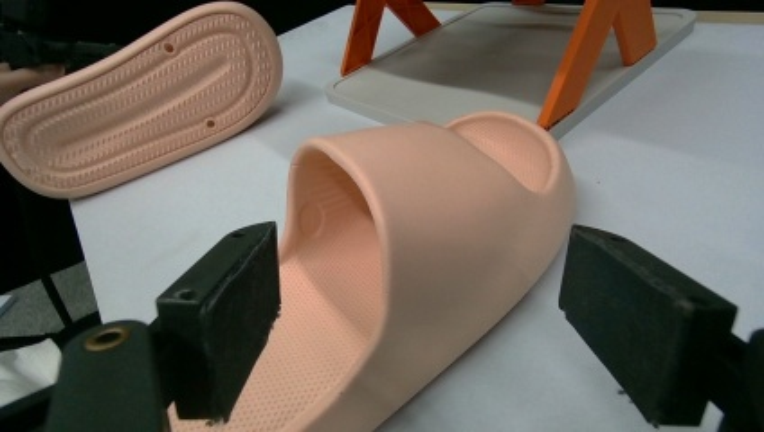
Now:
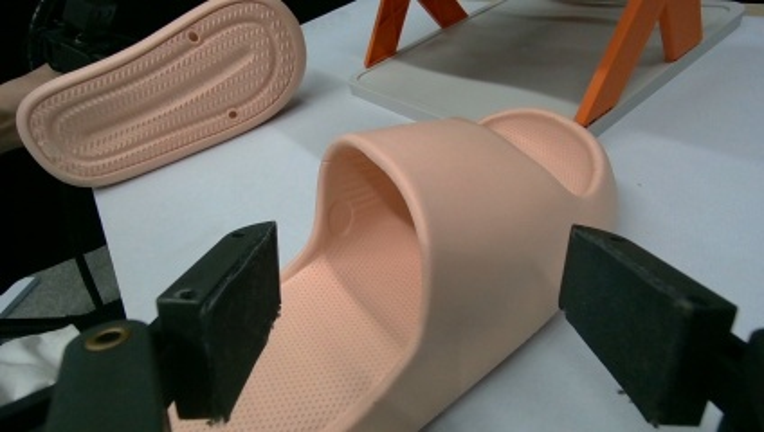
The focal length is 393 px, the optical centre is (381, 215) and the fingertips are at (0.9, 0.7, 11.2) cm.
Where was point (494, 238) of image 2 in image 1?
[452, 234]
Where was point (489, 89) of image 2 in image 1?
[459, 94]
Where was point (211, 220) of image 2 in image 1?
[189, 228]
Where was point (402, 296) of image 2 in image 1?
[372, 293]
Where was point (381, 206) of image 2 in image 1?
[351, 207]
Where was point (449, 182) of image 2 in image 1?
[408, 181]
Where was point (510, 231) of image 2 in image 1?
[468, 226]
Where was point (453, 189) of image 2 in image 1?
[411, 188]
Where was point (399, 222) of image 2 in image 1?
[368, 222]
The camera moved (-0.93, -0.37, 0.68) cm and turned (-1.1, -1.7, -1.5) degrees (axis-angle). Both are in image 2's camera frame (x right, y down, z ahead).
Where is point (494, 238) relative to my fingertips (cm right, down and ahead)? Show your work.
In image 1: (452, 234)
Lens distortion: small
Without the rotation = (452, 234) rotated by (1.1, 1.7, 1.5) degrees = (464, 229)
Parallax in x = 464 - 494 = -30 px
Pixels from centre = 464 - 381 = 83 px
Depth = (focal length * move right - pixels from centre * move ahead) / parallax = (393 * (-0.93) - 83 * 0.68) / (-30) = (-365.49 - 56.44) / (-30) = -421.93 / (-30) = 14.1 cm
Right of the camera = (x - centre x) * depth / focal length = (494 - 381) * 14.1 / 393 = 4.1 cm
Down from the camera = (y - centre y) * depth / focal length = (238 - 215) * 14.1 / 393 = 0.8 cm
Offset = (right, down, depth) - fingertips = (4.1, 0.8, 14.1) - (0.9, 0.7, 11.2) = (3.2, 0.1, 2.9) cm
If I closed now, would that point be between the fingertips? no
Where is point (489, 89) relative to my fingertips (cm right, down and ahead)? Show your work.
In image 1: (459, 94)
Lens distortion: small
Without the rotation = (459, 94) rotated by (1.1, 1.7, 1.5) degrees = (475, 87)
Parallax in x = 475 - 489 = -14 px
Pixels from centre = 475 - 381 = 94 px
Depth = (focal length * move right - pixels from centre * move ahead) / parallax = (393 * (-0.93) - 94 * 0.68) / (-14) = (-365.49 - 63.92) / (-14) = -429.41 / (-14) = 30.7 cm
Right of the camera = (x - centre x) * depth / focal length = (489 - 381) * 30.7 / 393 = 8.4 cm
Down from the camera = (y - centre y) * depth / focal length = (89 - 215) * 30.7 / 393 = -9.8 cm
Offset = (right, down, depth) - fingertips = (8.4, -9.8, 30.7) - (0.9, 0.7, 11.2) = (7.5, -10.5, 19.5) cm
If I closed now, would that point be between the fingertips? no
